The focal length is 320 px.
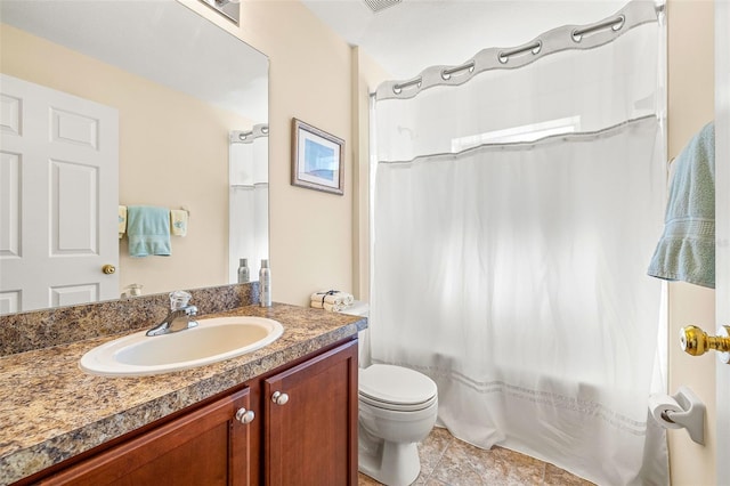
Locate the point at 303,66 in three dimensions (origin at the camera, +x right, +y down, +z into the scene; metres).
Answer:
(-0.34, -0.98, 1.79)

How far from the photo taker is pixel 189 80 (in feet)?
4.16

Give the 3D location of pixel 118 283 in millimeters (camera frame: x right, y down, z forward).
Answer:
(-802, 131, 1042)

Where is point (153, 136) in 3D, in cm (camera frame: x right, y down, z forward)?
(-75, -38, 113)

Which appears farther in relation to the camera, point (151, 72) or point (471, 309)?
point (471, 309)

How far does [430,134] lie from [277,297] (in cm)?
135

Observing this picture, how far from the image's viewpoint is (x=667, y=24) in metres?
1.42

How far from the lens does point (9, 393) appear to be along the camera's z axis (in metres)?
0.63

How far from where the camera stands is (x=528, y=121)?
67.9 inches

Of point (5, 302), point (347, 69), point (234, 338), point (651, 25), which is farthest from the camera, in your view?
point (347, 69)

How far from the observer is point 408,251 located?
2090 millimetres

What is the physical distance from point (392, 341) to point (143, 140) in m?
1.74

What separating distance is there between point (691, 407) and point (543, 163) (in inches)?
45.3

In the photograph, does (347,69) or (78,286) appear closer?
(78,286)

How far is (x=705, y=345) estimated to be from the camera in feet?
1.69

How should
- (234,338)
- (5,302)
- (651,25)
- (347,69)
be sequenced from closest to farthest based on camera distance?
(5,302) → (234,338) → (651,25) → (347,69)

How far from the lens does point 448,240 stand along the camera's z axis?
196 centimetres

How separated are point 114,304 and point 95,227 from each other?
0.81 feet

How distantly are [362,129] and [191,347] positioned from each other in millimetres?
1703

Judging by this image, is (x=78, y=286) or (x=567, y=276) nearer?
(x=78, y=286)

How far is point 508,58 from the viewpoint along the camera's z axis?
1.76 meters

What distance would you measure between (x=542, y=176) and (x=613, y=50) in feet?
2.06

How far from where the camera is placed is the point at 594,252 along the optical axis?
1.56 meters
